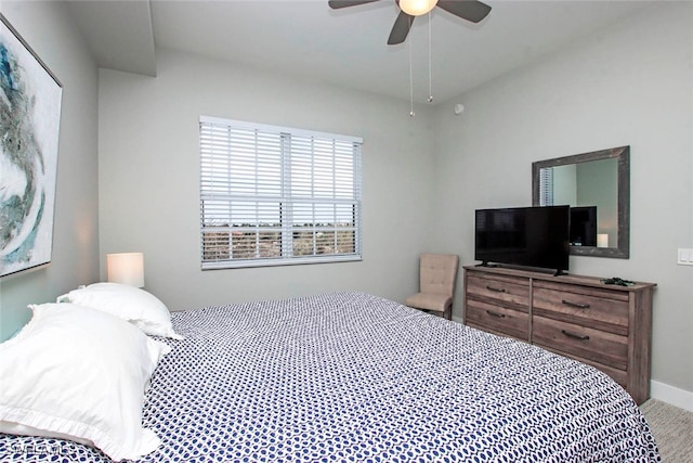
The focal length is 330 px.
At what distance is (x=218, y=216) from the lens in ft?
10.9

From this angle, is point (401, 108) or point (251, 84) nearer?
point (251, 84)

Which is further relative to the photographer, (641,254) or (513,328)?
(513,328)

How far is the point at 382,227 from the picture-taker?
13.7 feet

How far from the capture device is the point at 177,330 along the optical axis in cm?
193

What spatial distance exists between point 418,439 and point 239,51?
338 centimetres

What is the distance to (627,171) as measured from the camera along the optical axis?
8.72ft

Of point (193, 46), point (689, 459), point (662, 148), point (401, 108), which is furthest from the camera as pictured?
point (401, 108)

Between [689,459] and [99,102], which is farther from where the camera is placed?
[99,102]

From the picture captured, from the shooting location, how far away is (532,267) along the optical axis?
10.6 feet

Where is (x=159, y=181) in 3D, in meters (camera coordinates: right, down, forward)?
(-1.71, -0.45, 3.05)

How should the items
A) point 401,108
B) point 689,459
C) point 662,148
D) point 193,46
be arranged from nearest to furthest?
1. point 689,459
2. point 662,148
3. point 193,46
4. point 401,108

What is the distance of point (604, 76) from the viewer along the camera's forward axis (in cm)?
281

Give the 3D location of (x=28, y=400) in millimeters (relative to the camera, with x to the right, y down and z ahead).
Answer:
(-762, 405, 800)

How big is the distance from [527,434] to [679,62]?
291cm

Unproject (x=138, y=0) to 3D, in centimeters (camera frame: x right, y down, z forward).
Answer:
(-126, -139, 202)

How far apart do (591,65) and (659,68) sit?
0.51 m

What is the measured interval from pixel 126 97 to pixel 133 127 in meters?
0.26

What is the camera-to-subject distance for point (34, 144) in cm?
144

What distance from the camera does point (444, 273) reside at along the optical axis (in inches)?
164

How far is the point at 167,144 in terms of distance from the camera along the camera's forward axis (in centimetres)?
307

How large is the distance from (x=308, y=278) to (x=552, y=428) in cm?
286

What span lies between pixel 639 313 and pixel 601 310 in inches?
8.5
